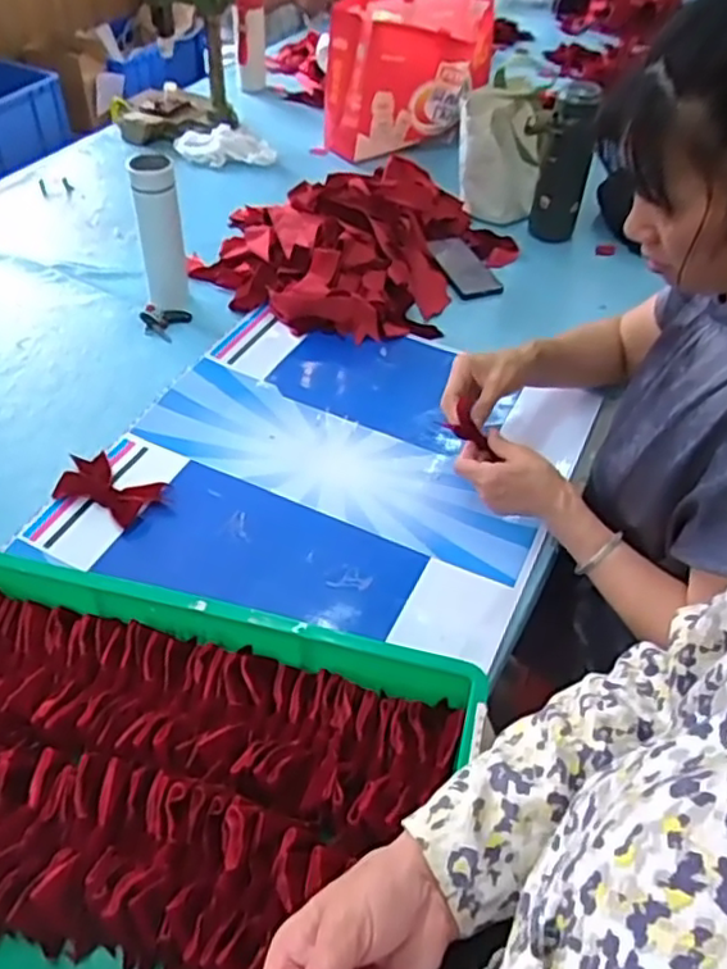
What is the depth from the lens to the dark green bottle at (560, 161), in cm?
129.3
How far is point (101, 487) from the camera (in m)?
0.911
